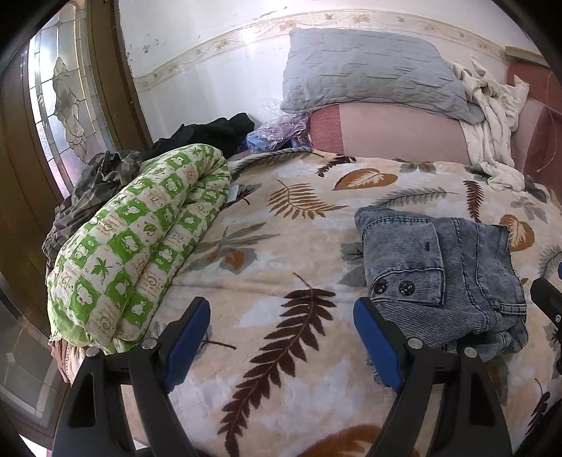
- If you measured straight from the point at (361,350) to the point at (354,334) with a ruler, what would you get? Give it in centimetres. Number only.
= 2.1
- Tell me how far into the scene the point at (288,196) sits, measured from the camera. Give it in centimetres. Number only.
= 45.9
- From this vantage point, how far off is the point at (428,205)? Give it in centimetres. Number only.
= 35.5
